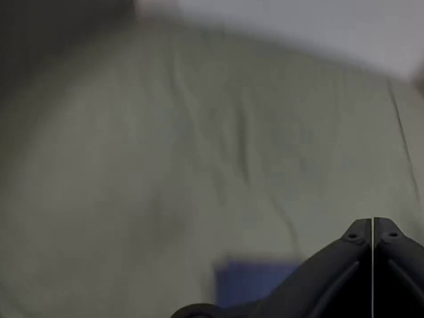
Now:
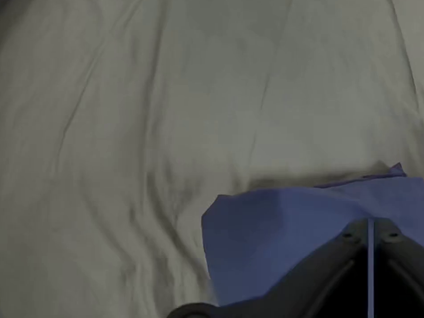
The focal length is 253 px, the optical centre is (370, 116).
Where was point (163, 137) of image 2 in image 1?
[253, 216]
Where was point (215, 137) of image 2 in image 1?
[291, 222]
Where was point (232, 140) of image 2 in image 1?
[303, 226]
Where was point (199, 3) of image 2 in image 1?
[267, 119]
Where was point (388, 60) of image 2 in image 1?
[401, 180]
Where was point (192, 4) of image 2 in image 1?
[262, 119]
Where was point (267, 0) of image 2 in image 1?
[315, 126]
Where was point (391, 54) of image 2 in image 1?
[403, 176]
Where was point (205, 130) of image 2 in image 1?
[284, 217]
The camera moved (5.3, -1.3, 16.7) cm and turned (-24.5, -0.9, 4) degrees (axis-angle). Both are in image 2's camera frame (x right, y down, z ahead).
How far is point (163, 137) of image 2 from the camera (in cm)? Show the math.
Match in image 1: (253, 216)
Lens distortion: too large to triangulate
Depth ≈ 20.8 cm
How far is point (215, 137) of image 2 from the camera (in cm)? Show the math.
Match in image 1: (291, 222)
Lens distortion: too large to triangulate
Depth ≈ 23.5 cm
